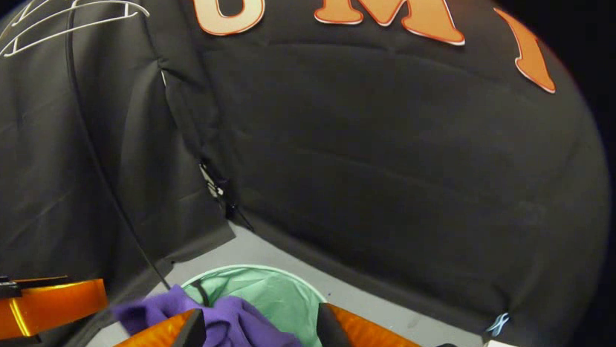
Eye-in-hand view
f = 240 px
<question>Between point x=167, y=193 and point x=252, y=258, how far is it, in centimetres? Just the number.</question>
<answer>52.1</answer>
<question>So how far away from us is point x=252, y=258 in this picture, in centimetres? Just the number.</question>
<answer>90.0</answer>
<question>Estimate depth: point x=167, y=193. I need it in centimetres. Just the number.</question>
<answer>95.2</answer>
